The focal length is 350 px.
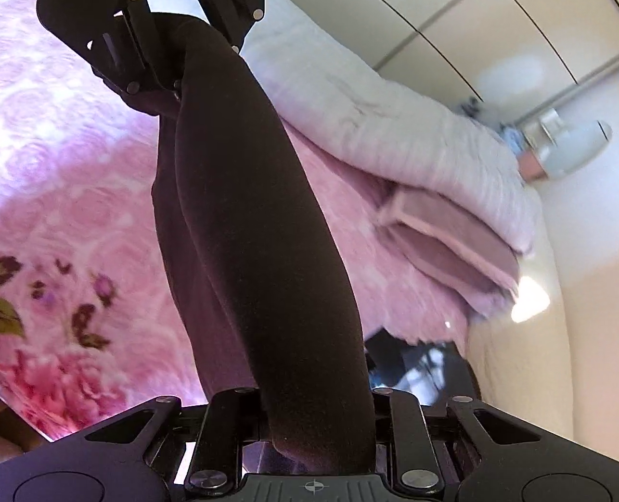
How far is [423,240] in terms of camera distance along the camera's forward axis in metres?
0.89

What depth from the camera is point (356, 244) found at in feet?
2.81

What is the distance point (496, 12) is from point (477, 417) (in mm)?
2306

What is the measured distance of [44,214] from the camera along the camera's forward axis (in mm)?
448

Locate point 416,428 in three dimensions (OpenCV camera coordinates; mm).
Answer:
(24, 39, 72)

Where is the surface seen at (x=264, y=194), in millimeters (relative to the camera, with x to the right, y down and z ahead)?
(-11, -14, 88)

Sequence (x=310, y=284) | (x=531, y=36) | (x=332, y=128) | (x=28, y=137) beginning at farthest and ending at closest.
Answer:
(x=531, y=36), (x=332, y=128), (x=28, y=137), (x=310, y=284)

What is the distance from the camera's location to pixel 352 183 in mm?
909

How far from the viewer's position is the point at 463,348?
2.967 ft

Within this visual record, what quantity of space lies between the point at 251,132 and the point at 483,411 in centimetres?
9.3

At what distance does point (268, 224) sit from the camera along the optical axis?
86 millimetres

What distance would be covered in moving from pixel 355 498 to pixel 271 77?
36.22 inches

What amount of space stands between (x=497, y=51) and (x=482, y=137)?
1.22 metres

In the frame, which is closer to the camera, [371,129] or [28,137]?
[28,137]

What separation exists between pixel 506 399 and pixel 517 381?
60 millimetres

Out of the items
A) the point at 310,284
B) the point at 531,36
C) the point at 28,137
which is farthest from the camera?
the point at 531,36

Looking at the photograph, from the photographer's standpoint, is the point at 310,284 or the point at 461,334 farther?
the point at 461,334

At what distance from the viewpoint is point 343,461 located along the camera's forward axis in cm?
7.9

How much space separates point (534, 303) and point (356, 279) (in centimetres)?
53.8

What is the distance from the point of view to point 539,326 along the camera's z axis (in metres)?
0.83

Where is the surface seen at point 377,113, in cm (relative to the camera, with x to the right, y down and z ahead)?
(19.0, -39.5, 97.4)

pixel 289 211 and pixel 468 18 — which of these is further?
pixel 468 18

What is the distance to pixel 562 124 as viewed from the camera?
160.1 cm
